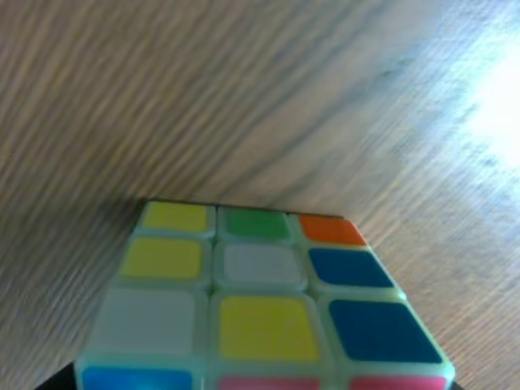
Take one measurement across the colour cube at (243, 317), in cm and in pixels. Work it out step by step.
Actual size ≈ 5.7 cm
Endpoints: (96, 317), (417, 317)
Apparent size = 417 - 96 = 321 px
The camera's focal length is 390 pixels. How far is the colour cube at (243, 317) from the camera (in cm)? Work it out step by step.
Depth = focal length * actual size / apparent size = 390 * 5.7 / 321 = 6.9 cm
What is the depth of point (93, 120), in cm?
9.6
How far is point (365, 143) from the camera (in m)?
0.102
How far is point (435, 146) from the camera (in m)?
0.103
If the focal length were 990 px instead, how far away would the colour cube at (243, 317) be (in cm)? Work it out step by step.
Depth = focal length * actual size / apparent size = 990 * 5.7 / 321 = 17.6 cm
